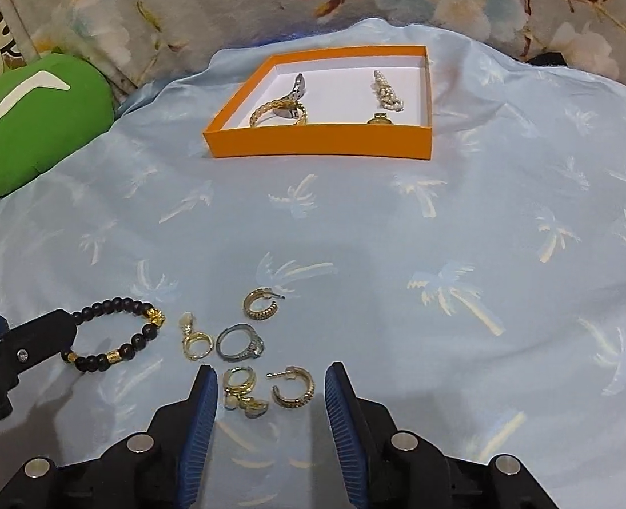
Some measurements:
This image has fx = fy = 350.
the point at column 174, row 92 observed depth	50 cm
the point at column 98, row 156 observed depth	40 cm
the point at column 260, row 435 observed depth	13 cm
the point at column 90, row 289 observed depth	21 cm
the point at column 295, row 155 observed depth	30 cm
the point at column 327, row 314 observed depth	17 cm
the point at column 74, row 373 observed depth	15 cm
